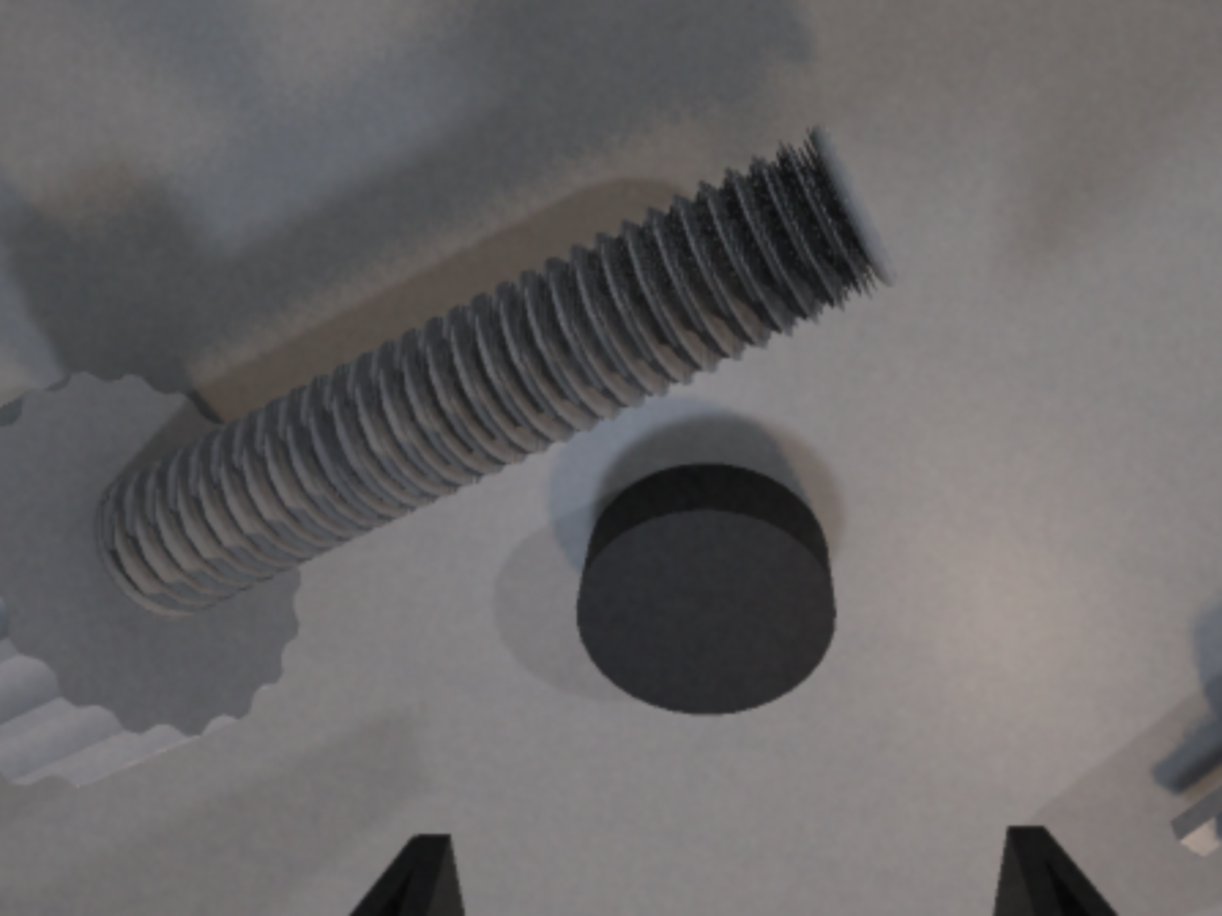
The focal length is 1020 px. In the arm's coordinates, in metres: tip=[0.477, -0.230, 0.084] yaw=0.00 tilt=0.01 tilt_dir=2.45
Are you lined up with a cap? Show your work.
Cap: at (706, 591)
Spot straight below the gripper: (730, 549)
Gap right in the picture ~ -0.003 m
Gap up in the picture ~ -0.007 m
Picture right, in the arm's axes = (cos(yaw), sin(yaw)) = (cos(0.00), sin(0.00)) = (1.000, 0.000)
Picture up, in the arm's axes = (-sin(yaw), cos(yaw)) = (0.000, 1.000)
Move = gap right * picture right + gap up * picture up = -0.003 * (1.000, 0.000) + (-0.007) * (0.000, 1.000) = (-0.003, -0.007) m
Goal = tip + move = (0.477, -0.230) + (-0.003, -0.007) = (0.474, -0.237) m
Distance to move = sqrt((-0.003)**2 + (-0.007)**2) = 0.008 m
Lined up (within 0.02 m)? 0.008 < 0.02, so yes
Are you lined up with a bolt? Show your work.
Bolt: at (121, 572)
Spot straight below the gripper: (730, 549)
Gap right in the picture ~ -0.071 m
Gap up in the picture ~ 0.013 m, ignoring height (the point only appears below the landing spot because of the viewpoint)
Picture right, in the arm's axes = (cos(yaw), sin(yaw)) = (cos(0.00), sin(0.00)) = (1.000, 0.000)
Picture up, in the arm's axes = (-sin(yaw), cos(yaw)) = (0.000, 1.000)
Move = gap right * picture right + gap up * picture up = -0.071 * (1.000, 0.000) + 0.013 * (0.000, 1.000) = (-0.071, 0.013) m
Goal = tip + move = (0.477, -0.230) + (-0.071, 0.013) = (0.406, -0.217) m
Distance to move = sqrt((-0.071)**2 + 0.013**2) = 0.072 m
Lined up (within 0.02 m)? 0.072 >= 0.02, so no
